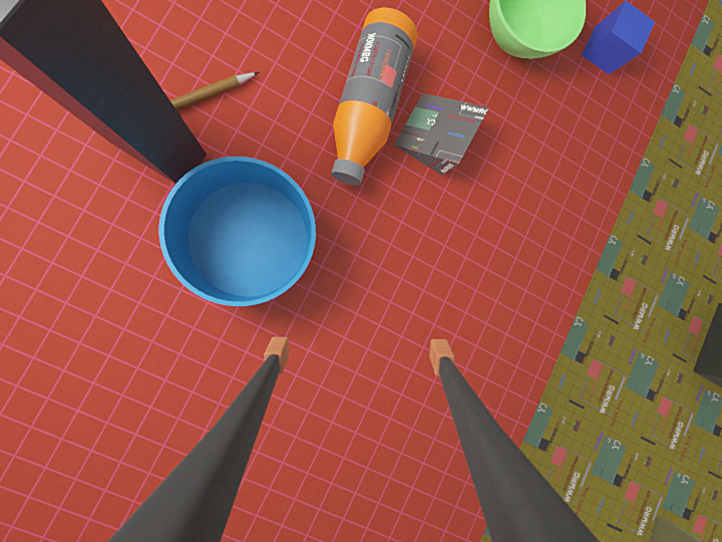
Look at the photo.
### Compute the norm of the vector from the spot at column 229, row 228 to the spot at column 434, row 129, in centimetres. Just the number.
23

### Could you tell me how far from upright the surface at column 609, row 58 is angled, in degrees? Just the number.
0

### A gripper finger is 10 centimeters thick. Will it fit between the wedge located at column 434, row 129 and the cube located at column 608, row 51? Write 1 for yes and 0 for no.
1

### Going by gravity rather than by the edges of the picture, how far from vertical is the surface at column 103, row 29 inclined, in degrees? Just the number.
0

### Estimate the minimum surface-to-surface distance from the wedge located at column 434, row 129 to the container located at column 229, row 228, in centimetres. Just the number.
12

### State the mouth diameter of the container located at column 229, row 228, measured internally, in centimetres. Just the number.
11

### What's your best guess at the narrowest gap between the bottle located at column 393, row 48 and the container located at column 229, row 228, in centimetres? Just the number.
4

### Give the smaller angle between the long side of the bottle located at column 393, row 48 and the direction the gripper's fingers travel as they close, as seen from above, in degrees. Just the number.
74

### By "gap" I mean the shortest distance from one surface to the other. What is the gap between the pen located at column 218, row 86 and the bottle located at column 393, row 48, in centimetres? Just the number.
9

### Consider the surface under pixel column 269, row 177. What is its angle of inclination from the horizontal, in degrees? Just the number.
88

